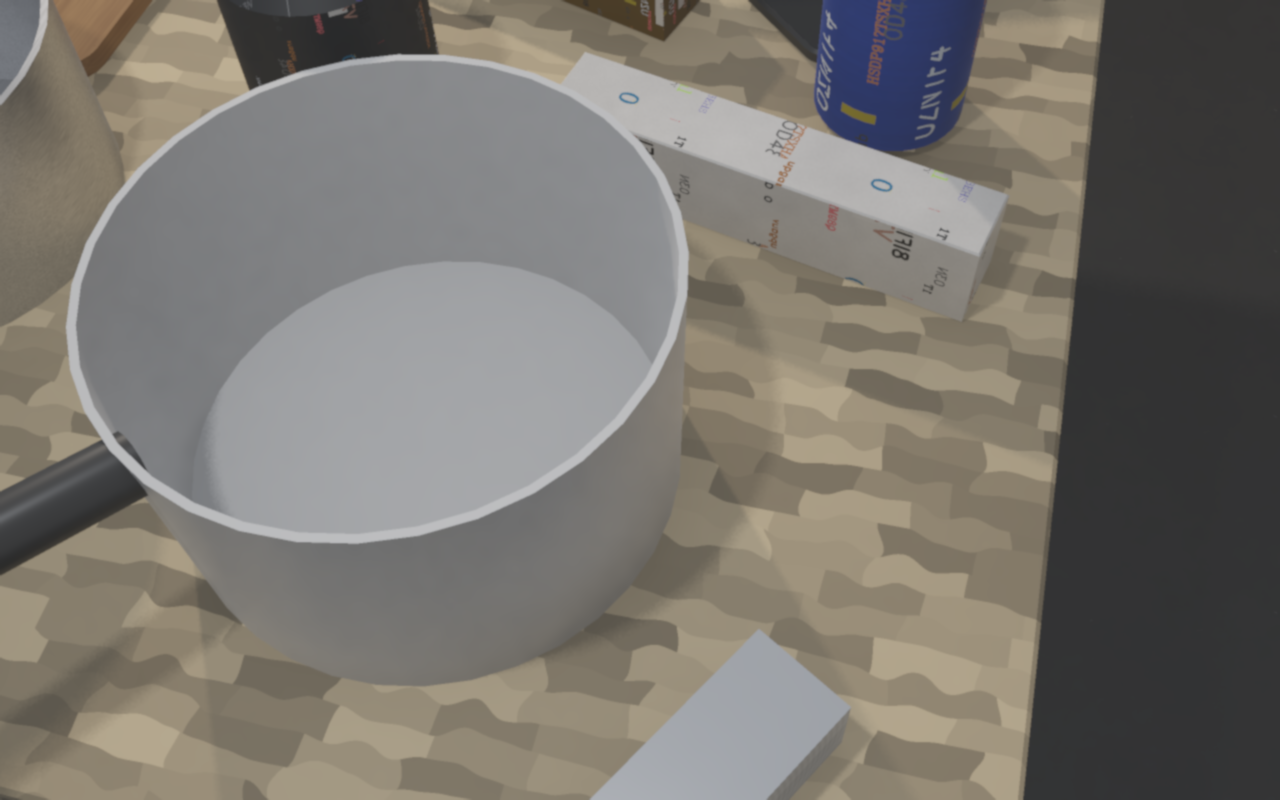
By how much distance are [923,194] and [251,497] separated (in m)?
0.290

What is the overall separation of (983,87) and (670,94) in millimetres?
160

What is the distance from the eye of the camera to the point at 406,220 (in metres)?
0.562

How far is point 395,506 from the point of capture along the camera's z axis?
51.9cm

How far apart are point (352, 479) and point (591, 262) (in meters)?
0.128

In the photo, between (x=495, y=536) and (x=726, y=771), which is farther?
(x=726, y=771)

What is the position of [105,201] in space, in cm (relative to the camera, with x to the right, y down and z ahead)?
(-23.6, -8.7, 60.0)

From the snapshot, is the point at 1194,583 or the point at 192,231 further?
the point at 1194,583

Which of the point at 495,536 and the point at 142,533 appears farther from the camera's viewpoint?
the point at 142,533

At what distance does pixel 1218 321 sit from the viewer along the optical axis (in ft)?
5.268

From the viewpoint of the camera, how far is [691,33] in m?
0.665

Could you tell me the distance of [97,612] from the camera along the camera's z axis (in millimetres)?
502

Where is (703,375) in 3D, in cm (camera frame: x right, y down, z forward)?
(2.6, -1.0, 55.3)

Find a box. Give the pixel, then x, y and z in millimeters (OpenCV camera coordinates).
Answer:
(806,190), at (67, -84, 548)

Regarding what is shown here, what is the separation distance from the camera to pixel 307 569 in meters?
0.402

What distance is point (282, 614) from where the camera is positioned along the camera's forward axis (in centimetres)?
44.4

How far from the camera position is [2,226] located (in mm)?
545

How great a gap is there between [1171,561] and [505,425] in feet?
3.608
